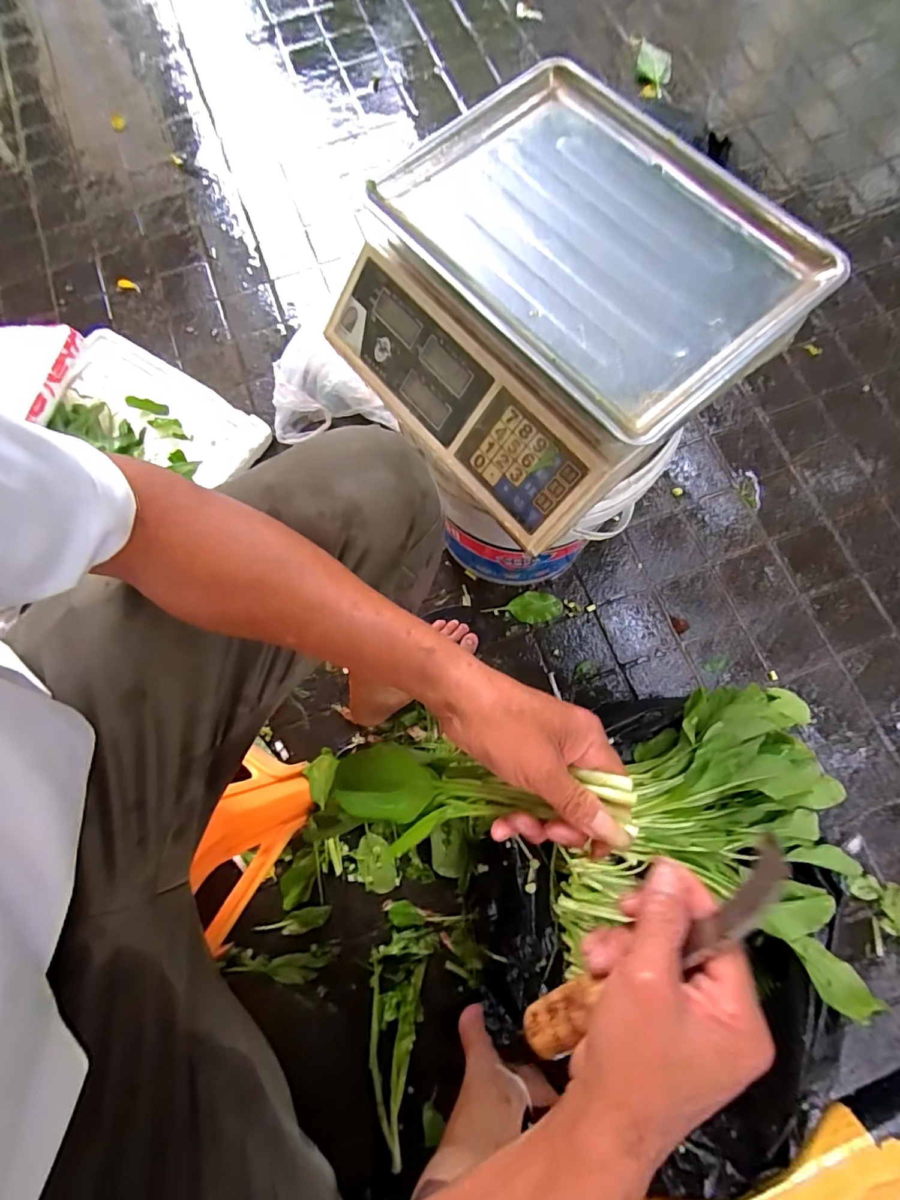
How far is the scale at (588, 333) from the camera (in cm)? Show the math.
Endpoints: (411, 441), (728, 173)
Physical size ≈ 37.0 cm
Size in the image = √((728 − 411)² + (441 − 173)²) = 415 px
Focal length ≈ 480 px
Distance = focal length × physical size ÷ size in the image = 480 × 37.0 ÷ 415 = 42.8 cm
